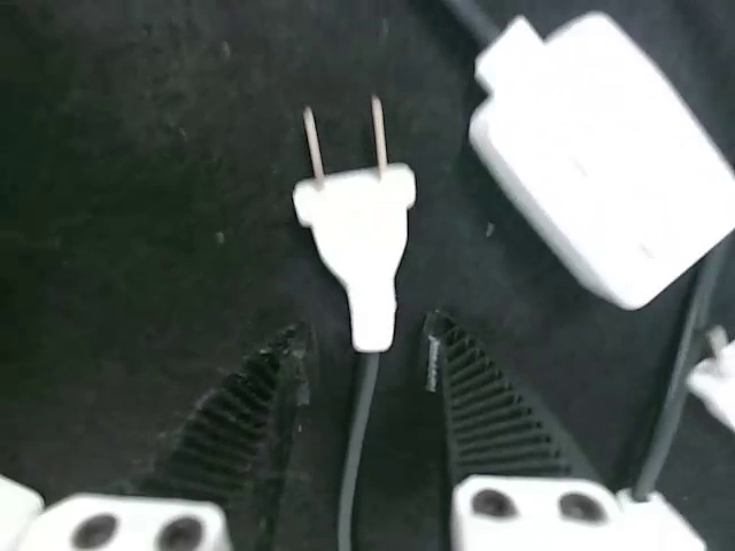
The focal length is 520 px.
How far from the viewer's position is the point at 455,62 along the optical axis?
0.105 meters

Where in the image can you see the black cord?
(358, 448)

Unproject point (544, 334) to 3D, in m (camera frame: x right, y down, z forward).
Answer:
(0.044, 0.016, 0.126)

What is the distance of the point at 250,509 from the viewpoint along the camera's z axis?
3.26 inches

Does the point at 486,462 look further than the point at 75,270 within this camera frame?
No

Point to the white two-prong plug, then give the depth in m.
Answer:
(356, 230), 0.110 m

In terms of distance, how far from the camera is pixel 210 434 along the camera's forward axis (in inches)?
3.60

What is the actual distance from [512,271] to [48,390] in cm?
11.2

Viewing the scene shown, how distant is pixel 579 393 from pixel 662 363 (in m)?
0.022

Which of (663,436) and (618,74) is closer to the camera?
(618,74)

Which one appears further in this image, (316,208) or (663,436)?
(663,436)

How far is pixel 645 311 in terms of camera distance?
126 millimetres

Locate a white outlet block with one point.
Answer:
[603, 155]

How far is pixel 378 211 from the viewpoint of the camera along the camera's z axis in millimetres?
109

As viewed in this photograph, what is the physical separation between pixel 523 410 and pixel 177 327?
0.252 ft

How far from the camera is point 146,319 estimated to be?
11.9 centimetres

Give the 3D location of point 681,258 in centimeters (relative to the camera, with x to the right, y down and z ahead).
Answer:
(6.0, -0.2, 9.9)

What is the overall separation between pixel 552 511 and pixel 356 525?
0.081 m

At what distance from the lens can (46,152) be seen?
106 mm

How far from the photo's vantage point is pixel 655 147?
9.3 cm
